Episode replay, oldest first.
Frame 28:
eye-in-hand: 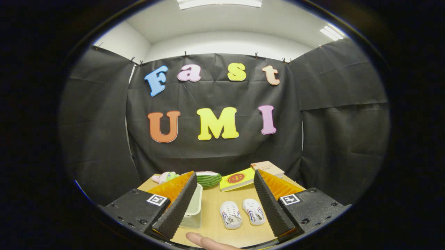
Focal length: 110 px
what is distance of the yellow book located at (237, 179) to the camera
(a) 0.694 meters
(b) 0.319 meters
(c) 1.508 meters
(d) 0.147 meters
(a) 0.694 meters
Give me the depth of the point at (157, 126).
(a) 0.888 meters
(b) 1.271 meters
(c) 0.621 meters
(a) 0.888 meters
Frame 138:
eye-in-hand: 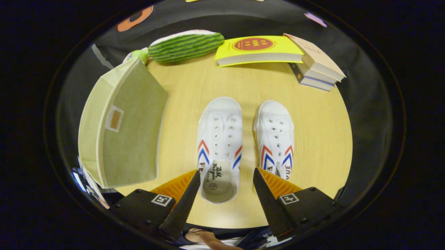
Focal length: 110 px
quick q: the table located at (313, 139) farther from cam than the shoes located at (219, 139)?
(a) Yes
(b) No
(a) Yes
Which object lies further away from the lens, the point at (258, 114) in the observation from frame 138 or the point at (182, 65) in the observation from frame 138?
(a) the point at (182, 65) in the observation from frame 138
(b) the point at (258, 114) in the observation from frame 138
(a) the point at (182, 65) in the observation from frame 138
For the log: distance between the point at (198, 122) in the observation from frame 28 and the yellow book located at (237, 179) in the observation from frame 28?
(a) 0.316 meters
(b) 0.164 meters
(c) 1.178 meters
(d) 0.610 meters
(d) 0.610 meters
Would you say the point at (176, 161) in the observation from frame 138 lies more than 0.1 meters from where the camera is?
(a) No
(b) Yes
(b) Yes
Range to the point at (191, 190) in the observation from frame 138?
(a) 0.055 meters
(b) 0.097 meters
(b) 0.097 meters
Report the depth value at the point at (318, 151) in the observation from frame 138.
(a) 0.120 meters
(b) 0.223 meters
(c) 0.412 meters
(b) 0.223 meters
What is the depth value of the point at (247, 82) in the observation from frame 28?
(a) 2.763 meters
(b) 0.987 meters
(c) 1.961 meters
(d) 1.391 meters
(b) 0.987 meters
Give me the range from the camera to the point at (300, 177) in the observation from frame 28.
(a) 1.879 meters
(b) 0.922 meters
(b) 0.922 meters
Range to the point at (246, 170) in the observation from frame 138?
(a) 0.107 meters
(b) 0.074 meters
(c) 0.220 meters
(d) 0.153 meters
(c) 0.220 meters
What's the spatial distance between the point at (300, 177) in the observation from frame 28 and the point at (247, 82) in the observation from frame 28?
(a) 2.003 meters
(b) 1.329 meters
(b) 1.329 meters
